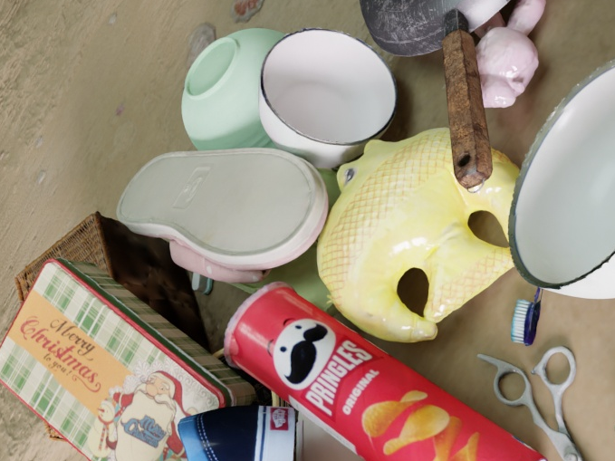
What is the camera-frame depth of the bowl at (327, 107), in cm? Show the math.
Edge pixels: (327, 29), (328, 169)
Physical size parallel to the image plane ~ 11.7 cm
Size in the image = sqrt((328 - 327)**2 + (169 - 29)**2) = 140 px
Focal length ~ 830 px
Distance from the camera = focal length * physical size / size in the image = 830 * 11.7 / 140 = 69.4 cm
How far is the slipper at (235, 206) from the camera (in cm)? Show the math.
Edge pixels: (115, 212), (328, 212)
Physical size parallel to the image plane ~ 18.1 cm
Size in the image = 328 - 115 = 213 px
Distance from the camera = focal length * physical size / size in the image = 830 * 18.1 / 213 = 70.5 cm
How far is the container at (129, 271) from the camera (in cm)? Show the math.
Edge pixels: (14, 279), (206, 331)
Physical size parallel to the image plane ~ 18.5 cm
Size in the image = sqrt((206 - 14)**2 + (331 - 279)**2) = 199 px
Distance from the camera = focal length * physical size / size in the image = 830 * 18.5 / 199 = 77.2 cm
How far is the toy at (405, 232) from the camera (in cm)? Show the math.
Edge pixels: (421, 131), (421, 342)
Physical size parallel to the image plane ~ 15.5 cm
Size in the image = 342 - 131 = 211 px
Distance from the camera = focal length * physical size / size in the image = 830 * 15.5 / 211 = 61.0 cm
